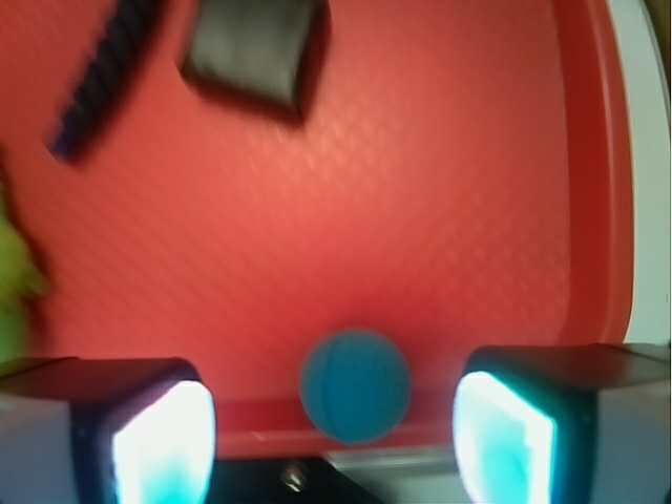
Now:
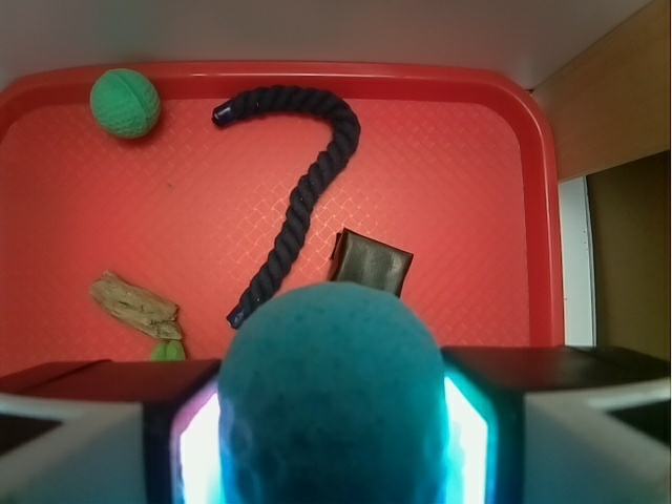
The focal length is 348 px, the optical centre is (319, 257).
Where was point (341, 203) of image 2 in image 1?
out of view
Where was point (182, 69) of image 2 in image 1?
out of view
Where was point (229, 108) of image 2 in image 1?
out of view
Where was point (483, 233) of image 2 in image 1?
out of view
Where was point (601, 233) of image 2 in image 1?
out of view
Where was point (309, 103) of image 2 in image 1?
out of view
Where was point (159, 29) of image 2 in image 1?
out of view
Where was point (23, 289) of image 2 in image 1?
out of view
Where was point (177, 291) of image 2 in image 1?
out of view
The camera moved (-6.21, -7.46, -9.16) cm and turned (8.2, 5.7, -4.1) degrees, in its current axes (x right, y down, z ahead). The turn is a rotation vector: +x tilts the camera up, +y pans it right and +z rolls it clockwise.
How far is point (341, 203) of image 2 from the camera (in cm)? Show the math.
Match in image 1: out of view, so can't triangulate
Depth ≈ 22.9 cm
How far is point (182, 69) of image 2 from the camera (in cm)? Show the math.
Match in image 1: out of view, so can't triangulate
Depth ≈ 20.9 cm
